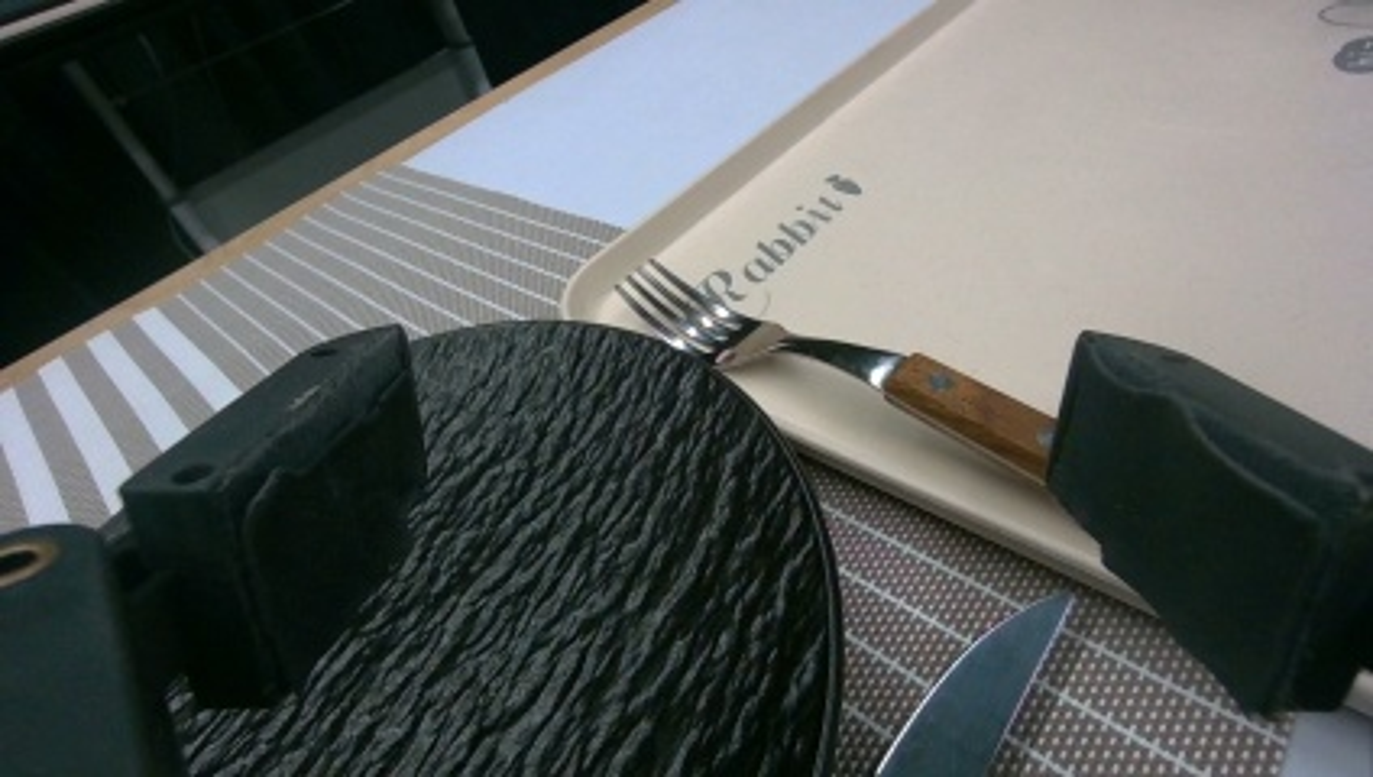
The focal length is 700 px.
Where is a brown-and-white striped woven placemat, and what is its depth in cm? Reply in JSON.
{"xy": [432, 254], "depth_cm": 32.3}
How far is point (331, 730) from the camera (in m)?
0.144
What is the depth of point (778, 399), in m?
0.195
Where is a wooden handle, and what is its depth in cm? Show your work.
Location: (956, 403)
Endpoints: (960, 438), (986, 386)
Span in the image = √((986 - 960)² + (438 - 386)²) = 58 px
Real span ≈ 1.3 cm
Depth = focal length × real span / span in the image = 700 × 1.3 / 58 = 15.7 cm
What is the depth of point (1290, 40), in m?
0.276
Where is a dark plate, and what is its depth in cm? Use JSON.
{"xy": [597, 636], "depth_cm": 14.4}
